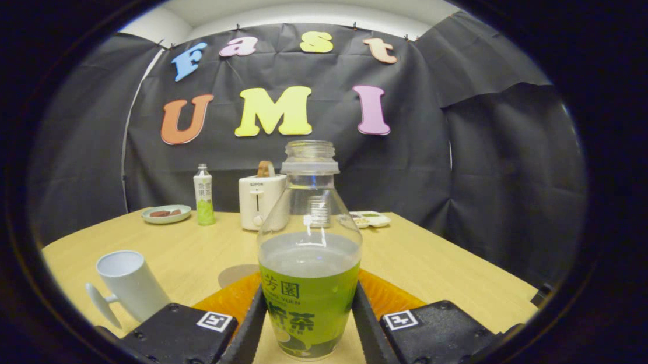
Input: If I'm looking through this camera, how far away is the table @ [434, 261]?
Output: 28.6 cm.
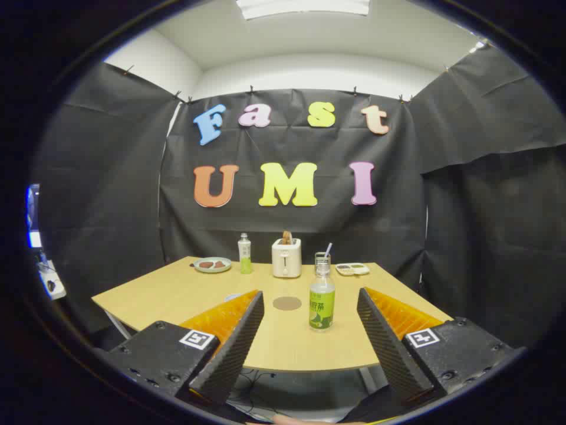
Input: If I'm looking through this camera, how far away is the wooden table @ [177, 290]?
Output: 56.9 cm.
